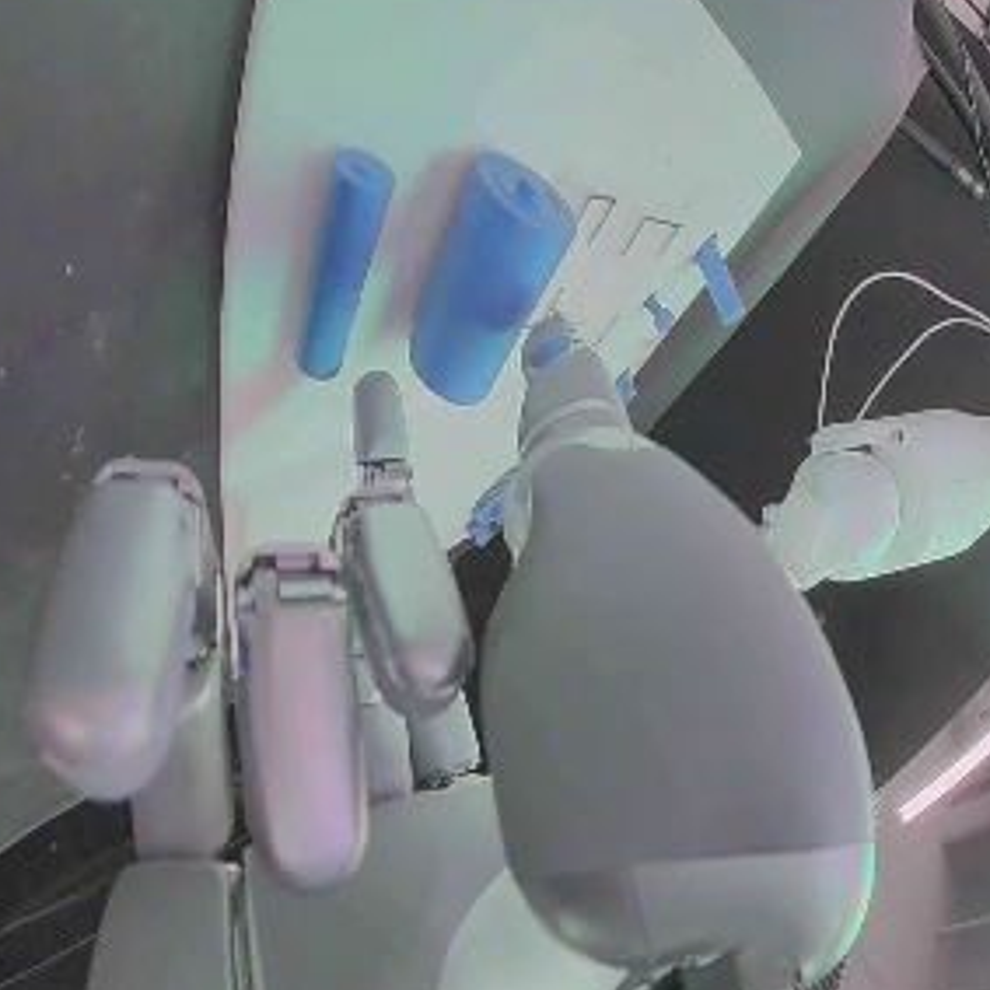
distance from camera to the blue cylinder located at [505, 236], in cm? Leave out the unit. 11.5
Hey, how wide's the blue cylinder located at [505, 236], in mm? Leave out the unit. 29
